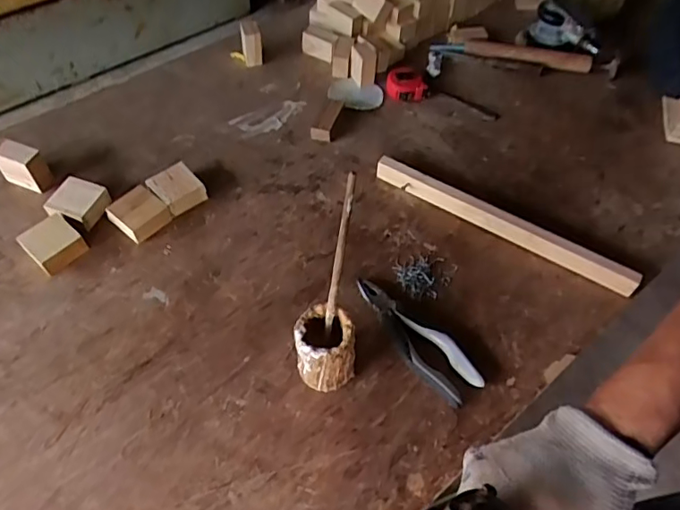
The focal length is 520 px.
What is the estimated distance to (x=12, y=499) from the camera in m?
0.53

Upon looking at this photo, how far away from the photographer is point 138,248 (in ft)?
2.33

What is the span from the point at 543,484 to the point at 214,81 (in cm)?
79.8

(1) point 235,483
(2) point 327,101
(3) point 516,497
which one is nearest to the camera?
(3) point 516,497

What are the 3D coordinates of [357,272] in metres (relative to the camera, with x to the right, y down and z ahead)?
(0.023, 0.023, 0.693)

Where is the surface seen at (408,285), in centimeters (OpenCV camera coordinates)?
(9.0, 4.1, 69.1)

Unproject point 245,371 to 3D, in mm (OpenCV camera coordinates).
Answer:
(-112, 138, 618)

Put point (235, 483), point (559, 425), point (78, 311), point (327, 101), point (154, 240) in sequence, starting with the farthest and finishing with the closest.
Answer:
point (327, 101) → point (154, 240) → point (78, 311) → point (235, 483) → point (559, 425)

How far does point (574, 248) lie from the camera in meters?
0.67

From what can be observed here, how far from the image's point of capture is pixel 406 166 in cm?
74.8

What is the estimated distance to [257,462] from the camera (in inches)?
21.83

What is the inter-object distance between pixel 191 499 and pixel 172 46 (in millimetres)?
1740

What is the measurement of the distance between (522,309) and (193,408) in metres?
0.42

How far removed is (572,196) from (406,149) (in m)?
0.25

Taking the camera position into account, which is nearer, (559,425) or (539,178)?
(559,425)

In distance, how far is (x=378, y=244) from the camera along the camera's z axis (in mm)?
727

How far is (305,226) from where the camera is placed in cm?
74.3

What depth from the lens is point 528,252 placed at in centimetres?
71.2

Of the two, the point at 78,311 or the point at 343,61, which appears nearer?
the point at 78,311

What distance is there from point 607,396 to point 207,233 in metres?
0.54

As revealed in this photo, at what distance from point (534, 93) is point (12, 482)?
0.89m

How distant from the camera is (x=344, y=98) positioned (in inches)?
34.72

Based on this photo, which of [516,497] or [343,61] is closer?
[516,497]
